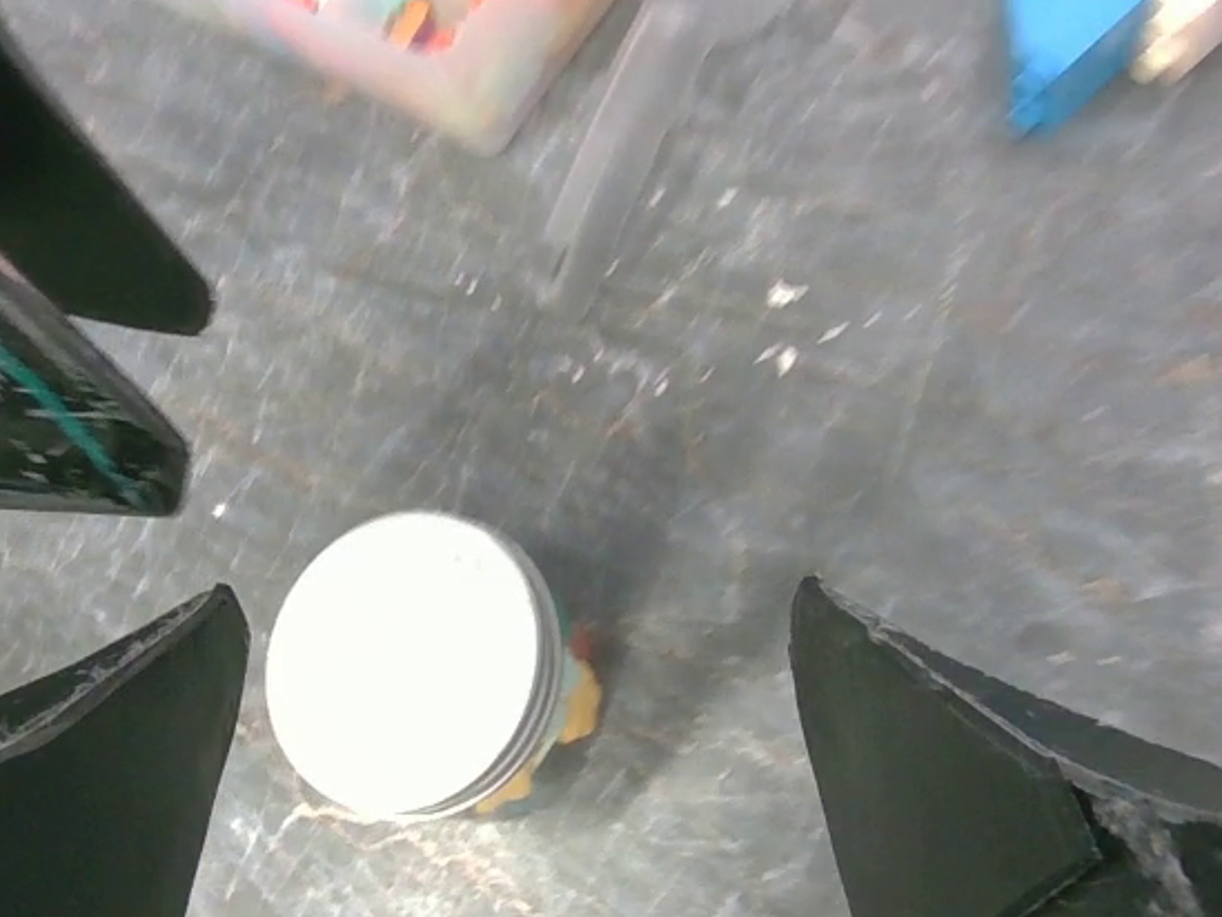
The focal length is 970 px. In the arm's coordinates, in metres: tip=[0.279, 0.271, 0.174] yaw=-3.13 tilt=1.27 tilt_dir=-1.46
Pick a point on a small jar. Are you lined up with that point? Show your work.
Small jar: pixel (435, 686)
Spot straight below the gripper: (685, 737)
Error right in the image ~ -0.054 m
Error up in the image ~ 0.007 m
Image right, in the arm's axes = (cos(yaw), sin(yaw)) = (cos(-3.13), sin(-3.13)) = (-1.000, -0.012)
Image up, in the arm's axes = (-sin(yaw), cos(yaw)) = (0.012, -1.000)
Move = error right * image right + error up * image up = -0.054 * (-1.000, -0.012) + 0.007 * (0.012, -1.000) = (0.054, -0.006) m
New position = tip + move = (0.279, 0.271) + (0.054, -0.006) = (0.333, 0.265) m
Distance to move = sqrt(0.054**2 + (-0.006)**2) = 0.054 m
Lined up (within 0.02 m)? 0.054 >= 0.02, so no
